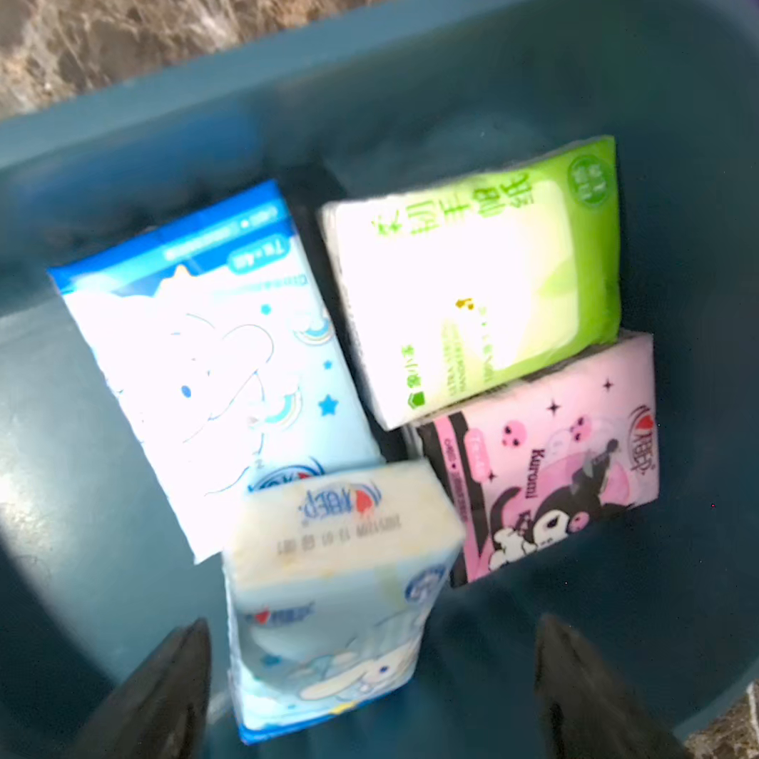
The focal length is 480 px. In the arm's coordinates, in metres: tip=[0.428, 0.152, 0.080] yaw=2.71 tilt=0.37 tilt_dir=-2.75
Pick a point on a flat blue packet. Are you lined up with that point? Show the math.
Flat blue packet: at (207, 345)
Going straight down, the gripper lands at: (356, 604)
Offset right in the image ≈ -0.030 m
Offset up in the image ≈ 0.051 m
Image right, in the arm's axes = (cos(yaw), sin(yaw)) = (cos(2.71), sin(2.71)) = (-0.908, 0.418)
Image up, in the arm's axes = (-sin(yaw), cos(yaw)) = (-0.418, -0.908)
Move = offset right × image right + offset up × image up = -0.030 × (-0.908, 0.418) + 0.051 × (-0.418, -0.908) = (0.006, -0.059) m
Target = tip + move = (0.428, 0.152) + (0.006, -0.059) = (0.434, 0.093) m
Length of the move = √(0.006² + (-0.059)²) = 0.059 m
Lined up (within 0.02 m)? 0.059 ≥ 0.02, so no
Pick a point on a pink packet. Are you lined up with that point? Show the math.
Pink packet: at (547, 462)
Going straight down, the gripper lands at: (356, 604)
Offset right in the image ≈ 0.057 m
Offset up in the image ≈ 0.021 m
Image right, in the arm's axes = (cos(yaw), sin(yaw)) = (cos(2.71), sin(2.71)) = (-0.908, 0.418)
Image up, in the arm's axes = (-sin(yaw), cos(yaw)) = (-0.418, -0.908)
Move = offset right × image right + offset up × image up = 0.057 × (-0.908, 0.418) + 0.021 × (-0.418, -0.908) = (-0.061, 0.005) m
Target = tip + move = (0.428, 0.152) + (-0.061, 0.005) = (0.367, 0.157) m
Length of the move = √((-0.061)² + 0.005²) = 0.061 m
Lined up (within 0.02 m)? 0.061 ≥ 0.02, so no
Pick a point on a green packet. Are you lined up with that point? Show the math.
Green packet: at (474, 279)
Going straight down, the gripper lands at: (356, 604)
Offset right in the image ≈ 0.032 m
Offset up in the image ≈ 0.065 m
Image right, in the arm's axes = (cos(yaw), sin(yaw)) = (cos(2.71), sin(2.71)) = (-0.908, 0.418)
Image up, in the arm's axes = (-sin(yaw), cos(yaw)) = (-0.418, -0.908)
Move = offset right × image right + offset up × image up = 0.032 × (-0.908, 0.418) + 0.065 × (-0.418, -0.908) = (-0.056, -0.046) m
Target = tip + move = (0.428, 0.152) + (-0.056, -0.046) = (0.372, 0.106) m
Length of the move = √((-0.056)² + (-0.046)²) = 0.072 m
Lined up (within 0.02 m)? 0.072 ≥ 0.02, so no
